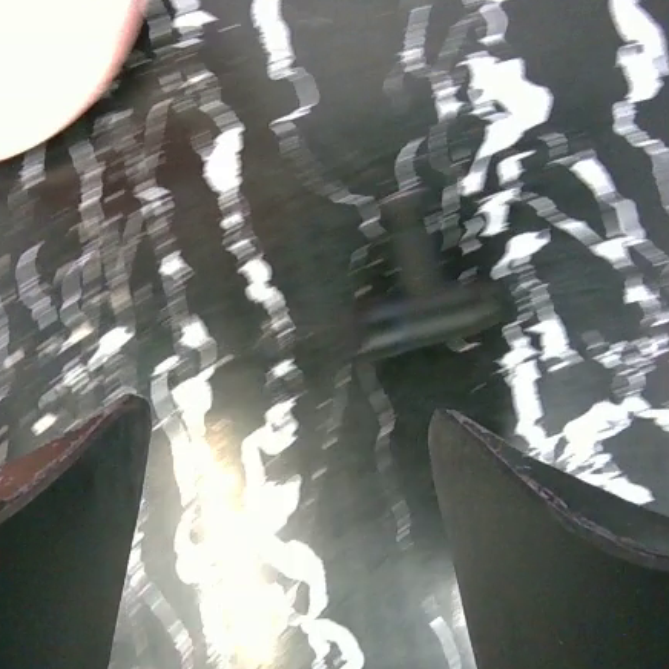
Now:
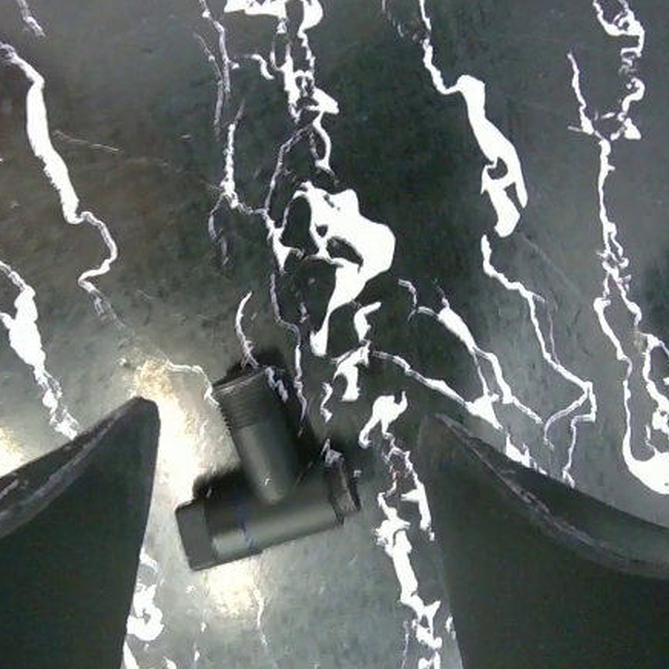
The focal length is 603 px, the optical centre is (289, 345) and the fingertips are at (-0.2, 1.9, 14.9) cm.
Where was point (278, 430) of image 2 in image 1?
[427, 255]
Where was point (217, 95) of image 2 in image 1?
out of view
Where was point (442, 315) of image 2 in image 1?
[579, 166]
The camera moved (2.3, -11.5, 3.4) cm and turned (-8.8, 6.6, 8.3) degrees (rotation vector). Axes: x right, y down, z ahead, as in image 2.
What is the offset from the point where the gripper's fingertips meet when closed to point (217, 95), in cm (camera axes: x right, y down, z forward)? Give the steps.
In image 1: out of view, so can't triangulate
Estimated depth ≈ 20.1 cm
Right of the camera = (x - centre x) × depth / focal length = (217 - 289) × 20.1 / 603 = -2.4 cm
Down from the camera = (y - centre y) × depth / focal length = (95 - 345) × 20.1 / 603 = -8.3 cm
From the fingertips = (right, down, depth) - fingertips = (-2.4, -8.3, 20.1) - (-0.2, 1.9, 14.9) = (-2.2, -10.2, 5.2) cm
Would closing now pinch that exact spot? no
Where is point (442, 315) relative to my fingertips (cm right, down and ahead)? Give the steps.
In image 1: (579, 166)
Lens distortion: small
With the camera's turn undone = (579, 166) rotated by (8.8, -6.6, -8.3) degrees = (478, 34)
Disparity in y = 34 - 315 = -281 px
Pixels from centre = 34 - 345 = -311 px
Depth = (focal length × move down - pixels from centre × move ahead) / disparity = (603 × (-11.5) - (-311) × 3.4) / (-281) = (-6934.5 - (-1057.4)) / (-281) = -5877.1 / (-281) = 20.9 cm
Right of the camera = (x - centre x) × depth / focal length = (442 - 289) × 20.9 / 603 = 5.3 cm
Down from the camera = (y - centre y) × depth / focal length = (315 - 345) × 20.9 / 603 = -1.0 cm
From the fingertips = (right, down, depth) - fingertips = (5.3, -1.0, 20.9) - (-0.2, 1.9, 14.9) = (5.5, -2.9, 6.0) cm
Would closing now pinch that exact spot? no
